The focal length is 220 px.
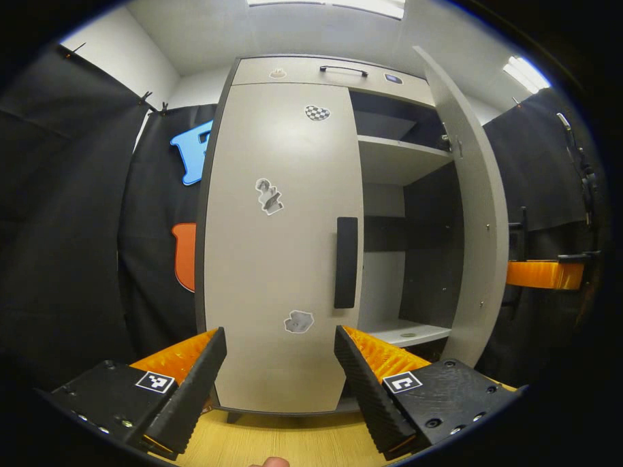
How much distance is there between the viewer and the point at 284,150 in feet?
1.078

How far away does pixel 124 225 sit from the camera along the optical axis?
647 millimetres

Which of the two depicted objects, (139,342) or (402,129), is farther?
(139,342)

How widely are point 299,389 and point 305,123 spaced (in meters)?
0.545

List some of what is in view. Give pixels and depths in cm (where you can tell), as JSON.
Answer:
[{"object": "handle", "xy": [342, 70]}, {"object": "wooden floor", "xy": [275, 444]}, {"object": "shelves", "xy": [397, 158], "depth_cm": 43.3}]

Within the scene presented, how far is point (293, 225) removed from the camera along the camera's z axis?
0.320 m

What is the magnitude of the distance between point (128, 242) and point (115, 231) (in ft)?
0.278

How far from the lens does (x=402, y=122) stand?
1.563 feet

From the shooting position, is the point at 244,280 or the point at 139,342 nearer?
the point at 244,280

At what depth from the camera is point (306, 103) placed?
346mm

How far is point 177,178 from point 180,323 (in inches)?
25.78

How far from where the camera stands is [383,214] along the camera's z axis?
2.131 feet

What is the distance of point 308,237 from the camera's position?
0.322 metres

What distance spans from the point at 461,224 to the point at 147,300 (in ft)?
3.456

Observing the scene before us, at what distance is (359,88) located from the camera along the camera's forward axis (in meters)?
0.368

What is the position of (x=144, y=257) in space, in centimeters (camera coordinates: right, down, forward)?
(-64.5, 10.7, 65.8)

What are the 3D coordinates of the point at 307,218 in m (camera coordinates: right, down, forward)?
(-0.006, -0.026, 0.324)
